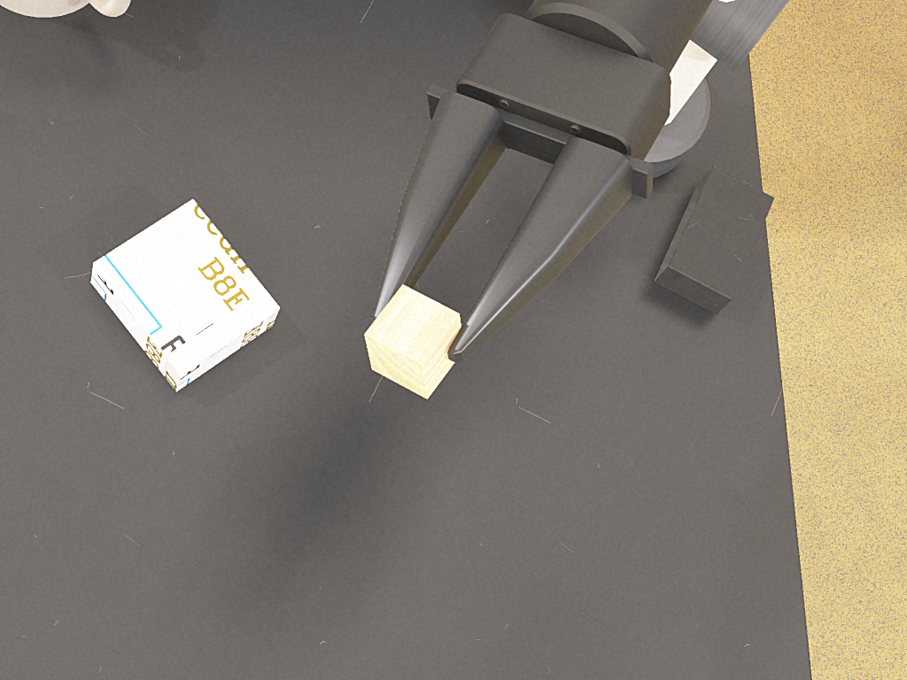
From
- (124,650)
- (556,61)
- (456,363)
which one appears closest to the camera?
(556,61)

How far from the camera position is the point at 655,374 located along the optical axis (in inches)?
45.10

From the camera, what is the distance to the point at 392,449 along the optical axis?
42.95 inches

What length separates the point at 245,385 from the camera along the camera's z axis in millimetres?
1084

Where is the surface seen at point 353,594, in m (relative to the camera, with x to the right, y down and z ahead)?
(-0.056, 0.143, 1.056)

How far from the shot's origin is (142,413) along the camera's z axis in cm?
106.4

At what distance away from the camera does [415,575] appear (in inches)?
42.06

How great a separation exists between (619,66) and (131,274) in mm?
362

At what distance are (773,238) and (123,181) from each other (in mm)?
1245

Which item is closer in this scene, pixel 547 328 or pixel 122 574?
pixel 122 574

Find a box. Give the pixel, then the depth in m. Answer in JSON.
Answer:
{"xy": [184, 294], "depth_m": 1.060}

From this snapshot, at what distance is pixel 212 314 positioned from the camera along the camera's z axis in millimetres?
1060

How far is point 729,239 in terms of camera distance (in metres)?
1.16

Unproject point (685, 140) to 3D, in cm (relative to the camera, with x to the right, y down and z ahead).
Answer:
(14.4, -12.4, 116.6)

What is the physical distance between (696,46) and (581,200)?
1.025 ft

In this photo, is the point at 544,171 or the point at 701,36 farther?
the point at 544,171

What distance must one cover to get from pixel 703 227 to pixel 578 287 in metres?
0.09

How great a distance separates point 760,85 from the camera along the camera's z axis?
7.492 feet
